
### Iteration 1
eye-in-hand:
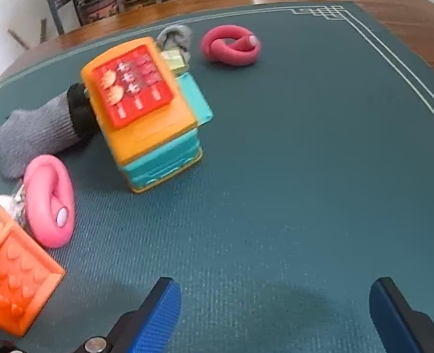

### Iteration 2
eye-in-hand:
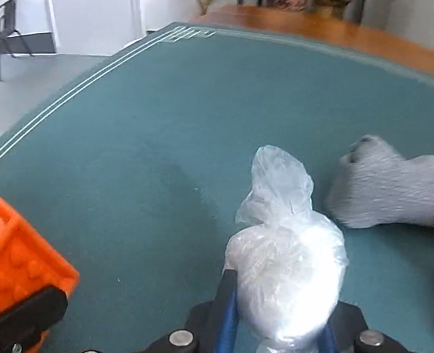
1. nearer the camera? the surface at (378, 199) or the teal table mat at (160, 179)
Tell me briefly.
The surface at (378, 199) is nearer the lens.
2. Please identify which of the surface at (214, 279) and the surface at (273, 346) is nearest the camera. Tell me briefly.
The surface at (273, 346) is closer.
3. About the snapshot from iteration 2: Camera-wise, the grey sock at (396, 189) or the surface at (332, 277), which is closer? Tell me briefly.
The surface at (332, 277) is closest.
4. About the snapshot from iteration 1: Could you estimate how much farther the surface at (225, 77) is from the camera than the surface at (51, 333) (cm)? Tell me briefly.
14.0 centimeters more distance.
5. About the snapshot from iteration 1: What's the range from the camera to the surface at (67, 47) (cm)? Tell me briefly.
It's 50.9 centimeters away.
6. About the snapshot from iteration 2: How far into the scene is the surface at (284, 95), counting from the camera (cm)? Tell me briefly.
That's 29.7 centimeters.
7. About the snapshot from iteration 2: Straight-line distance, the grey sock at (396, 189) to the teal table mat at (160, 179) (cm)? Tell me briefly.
About 15.7 centimeters.
